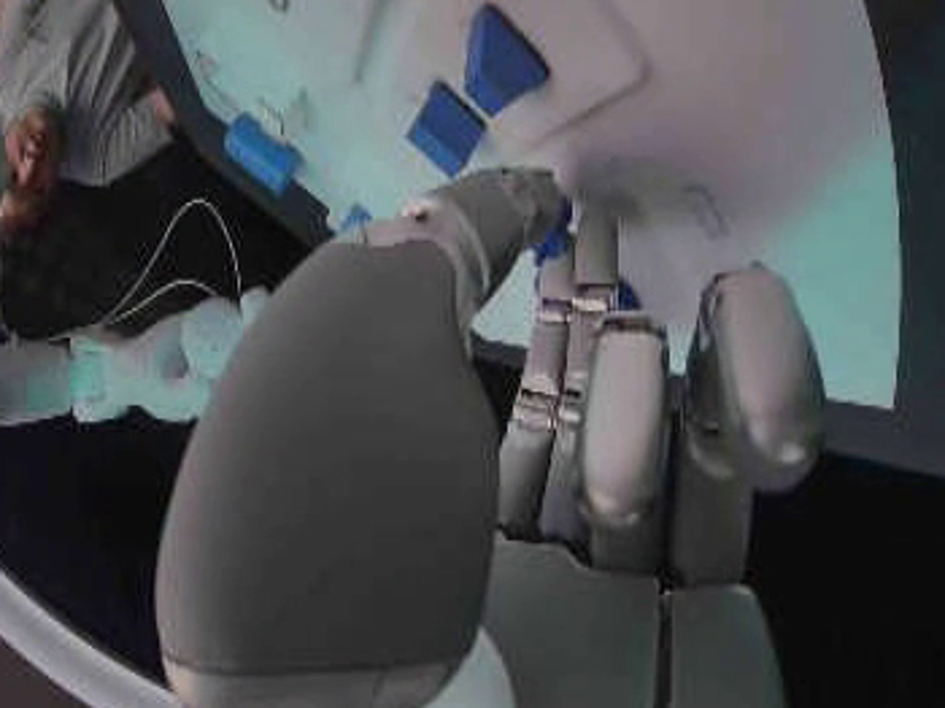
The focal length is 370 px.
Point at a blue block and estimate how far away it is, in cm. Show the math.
Location: (506, 66)
Edges: (470, 33), (520, 93)
Apparent size = √((520 − 470)² + (93 − 33)²) = 78 px
Real size ≈ 1.9 cm
Depth = focal length × real size / apparent size = 370 × 1.9 / 78 = 9.0 cm
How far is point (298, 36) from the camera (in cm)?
13.0
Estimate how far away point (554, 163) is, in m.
0.129
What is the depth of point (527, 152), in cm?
13.3
